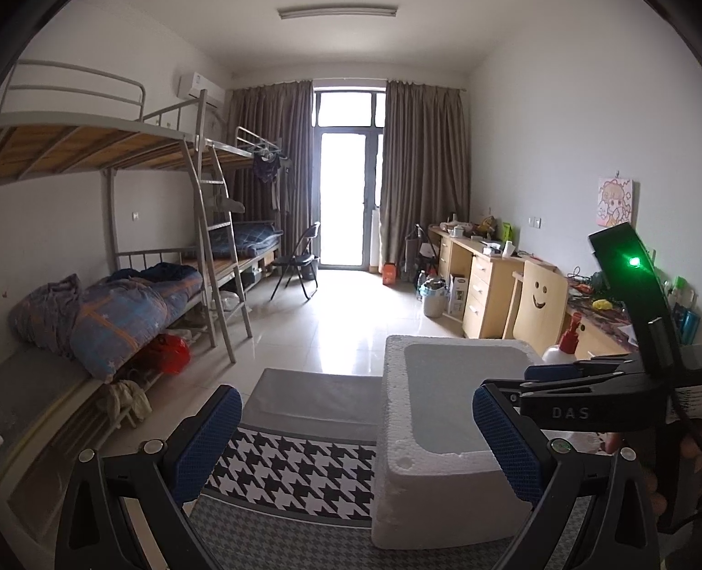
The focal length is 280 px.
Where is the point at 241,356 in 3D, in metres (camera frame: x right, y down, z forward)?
(-0.770, 0.492, 1.825)

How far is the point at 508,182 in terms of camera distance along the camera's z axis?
2363 mm

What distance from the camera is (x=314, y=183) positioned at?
3637 mm

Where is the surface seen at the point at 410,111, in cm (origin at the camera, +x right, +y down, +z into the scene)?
(78.1, -235.5, 321.8)

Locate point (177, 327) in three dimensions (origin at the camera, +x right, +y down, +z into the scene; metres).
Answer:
(-1.402, 0.320, 1.933)

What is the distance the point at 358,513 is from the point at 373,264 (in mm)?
3794

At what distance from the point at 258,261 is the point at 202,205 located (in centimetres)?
173.6

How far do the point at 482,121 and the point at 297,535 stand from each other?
151.94 inches

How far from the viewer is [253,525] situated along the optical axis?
0.205 m

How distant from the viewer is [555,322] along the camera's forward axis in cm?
94.5

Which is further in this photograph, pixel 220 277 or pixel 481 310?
pixel 220 277

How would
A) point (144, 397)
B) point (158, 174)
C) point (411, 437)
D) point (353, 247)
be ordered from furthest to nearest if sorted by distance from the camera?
point (353, 247)
point (158, 174)
point (144, 397)
point (411, 437)

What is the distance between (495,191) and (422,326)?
1728mm

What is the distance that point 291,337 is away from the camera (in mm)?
2130

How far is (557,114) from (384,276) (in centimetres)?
263.9

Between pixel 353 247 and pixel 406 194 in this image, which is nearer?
pixel 406 194

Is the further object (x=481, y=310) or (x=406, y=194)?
(x=406, y=194)

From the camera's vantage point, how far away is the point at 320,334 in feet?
7.280

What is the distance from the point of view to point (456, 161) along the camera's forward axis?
11.053 ft

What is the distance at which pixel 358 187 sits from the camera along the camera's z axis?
3737mm

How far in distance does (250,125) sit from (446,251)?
122.57 inches

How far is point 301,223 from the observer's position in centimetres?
367.8

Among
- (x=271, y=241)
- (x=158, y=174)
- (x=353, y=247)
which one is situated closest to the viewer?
(x=158, y=174)
